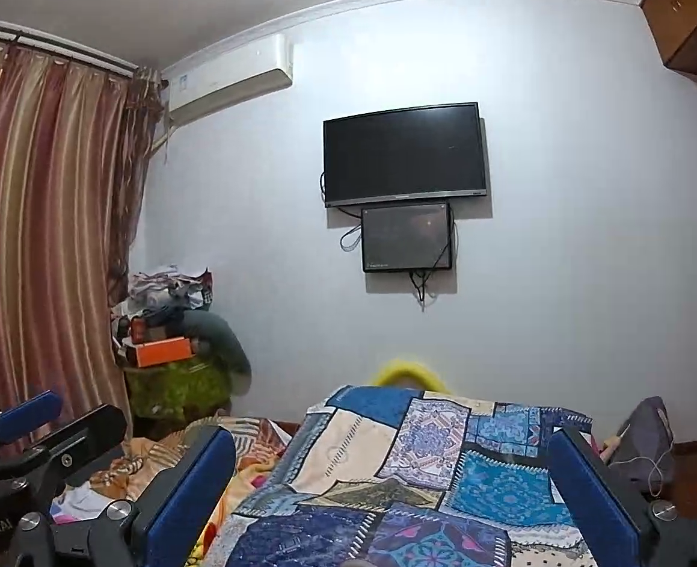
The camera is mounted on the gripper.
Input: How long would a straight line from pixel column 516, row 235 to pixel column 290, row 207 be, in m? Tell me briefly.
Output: Estimated: 1.10 m.
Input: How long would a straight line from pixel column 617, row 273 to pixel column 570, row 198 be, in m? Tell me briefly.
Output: Estimated: 0.40 m.
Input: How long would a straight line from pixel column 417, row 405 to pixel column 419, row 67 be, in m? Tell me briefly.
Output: Estimated: 1.57 m.
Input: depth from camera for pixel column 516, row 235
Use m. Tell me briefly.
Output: The depth is 1.49 m.
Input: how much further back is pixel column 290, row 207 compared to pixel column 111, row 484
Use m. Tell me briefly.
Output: 1.06 m, approximately.
